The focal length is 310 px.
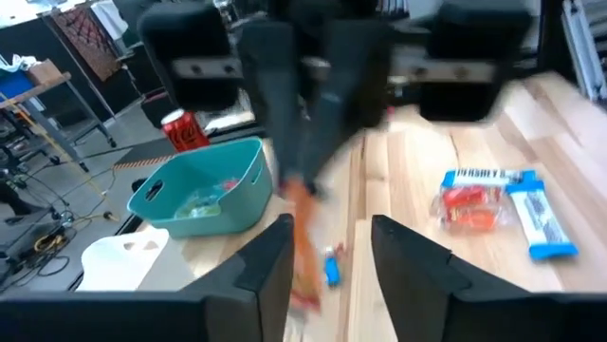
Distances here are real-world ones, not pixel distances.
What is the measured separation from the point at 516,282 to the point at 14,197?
403.0 cm

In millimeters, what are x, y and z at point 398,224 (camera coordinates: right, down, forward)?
(29, 16, 96)

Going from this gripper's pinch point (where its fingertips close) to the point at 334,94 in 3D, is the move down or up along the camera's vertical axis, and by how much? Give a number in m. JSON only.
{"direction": "up", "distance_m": 0.052}

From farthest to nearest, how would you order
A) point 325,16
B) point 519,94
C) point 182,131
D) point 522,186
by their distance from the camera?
point 182,131 → point 519,94 → point 522,186 → point 325,16

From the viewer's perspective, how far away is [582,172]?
1.071ft

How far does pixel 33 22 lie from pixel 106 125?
1457 millimetres

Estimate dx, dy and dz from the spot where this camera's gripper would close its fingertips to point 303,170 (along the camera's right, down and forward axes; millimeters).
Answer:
(-11, -20, 4)

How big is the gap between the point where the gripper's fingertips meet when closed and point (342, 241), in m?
0.265

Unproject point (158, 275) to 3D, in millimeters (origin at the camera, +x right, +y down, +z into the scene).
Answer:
(-157, 109, 326)

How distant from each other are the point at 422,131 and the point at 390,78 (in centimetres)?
37.8

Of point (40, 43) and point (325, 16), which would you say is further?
point (40, 43)

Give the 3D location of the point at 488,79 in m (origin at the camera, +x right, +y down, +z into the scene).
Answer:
(0.089, -0.046, 0.149)

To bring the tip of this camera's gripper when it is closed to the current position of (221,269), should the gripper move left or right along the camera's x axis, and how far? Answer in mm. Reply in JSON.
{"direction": "left", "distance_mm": 29}

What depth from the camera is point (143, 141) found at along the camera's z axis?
383.6cm

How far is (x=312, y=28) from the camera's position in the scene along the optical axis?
0.155 m

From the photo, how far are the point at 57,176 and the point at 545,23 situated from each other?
4823 millimetres

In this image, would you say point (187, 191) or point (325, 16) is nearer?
point (325, 16)

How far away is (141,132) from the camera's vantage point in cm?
412.1

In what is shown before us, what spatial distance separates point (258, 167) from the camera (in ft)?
1.448

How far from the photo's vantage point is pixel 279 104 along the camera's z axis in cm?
13.1

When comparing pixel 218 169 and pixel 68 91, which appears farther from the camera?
pixel 68 91

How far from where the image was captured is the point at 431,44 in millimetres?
149

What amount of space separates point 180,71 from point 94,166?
14.287 feet

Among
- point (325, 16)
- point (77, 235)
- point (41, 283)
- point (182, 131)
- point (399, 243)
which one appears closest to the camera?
point (399, 243)

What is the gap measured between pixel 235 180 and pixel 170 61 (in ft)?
1.225

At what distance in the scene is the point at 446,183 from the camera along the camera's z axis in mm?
376

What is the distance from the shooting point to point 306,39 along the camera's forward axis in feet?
0.510
